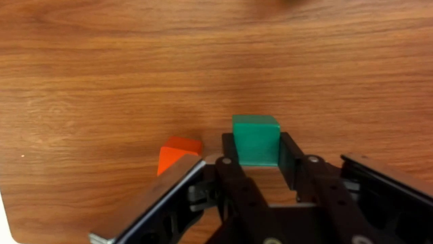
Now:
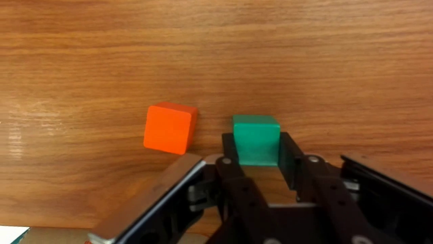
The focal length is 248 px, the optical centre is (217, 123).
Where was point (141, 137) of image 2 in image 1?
[153, 166]
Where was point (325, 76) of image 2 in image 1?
[316, 111]
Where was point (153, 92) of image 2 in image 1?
[163, 127]
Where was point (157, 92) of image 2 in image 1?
[166, 127]
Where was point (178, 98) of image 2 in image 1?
[185, 132]
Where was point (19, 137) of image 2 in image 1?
[41, 168]
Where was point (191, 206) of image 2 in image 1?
on the gripper
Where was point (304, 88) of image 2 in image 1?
[297, 123]
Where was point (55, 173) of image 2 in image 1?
[76, 198]
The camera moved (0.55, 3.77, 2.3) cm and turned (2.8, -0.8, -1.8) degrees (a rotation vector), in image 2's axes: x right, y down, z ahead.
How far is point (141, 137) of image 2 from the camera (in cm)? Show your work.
Match in image 1: (153, 166)
Lens distortion: small
With the camera's turn undone = (153, 166) rotated by (-2.8, 0.8, 1.8) degrees = (155, 176)
Parallax in y = 176 − 137 = 39 px
Pixels from centre = 176 − 123 = 53 px
Depth = (focal length × move down − pixels from centre × move ahead) ÷ parallax = (248 × 3.77 − 53 × 2.3) ÷ 39 = (934.96 − 121.9) ÷ 39 = 813.06 ÷ 39 = 20.8 cm
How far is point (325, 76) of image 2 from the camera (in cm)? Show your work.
Match in image 1: (316, 111)
Lens distortion: small
With the camera's turn undone = (316, 111) rotated by (-2.8, 0.8, 1.8) degrees = (320, 126)
Parallax in y = 126 − 76 = 50 px
Pixels from centre = 126 − 123 = 3 px
Depth = (focal length × move down − pixels from centre × move ahead) ÷ parallax = (248 × 3.77 − 3 × 2.3) ÷ 50 = (934.96 − 6.9) ÷ 50 = 928.06 ÷ 50 = 18.6 cm
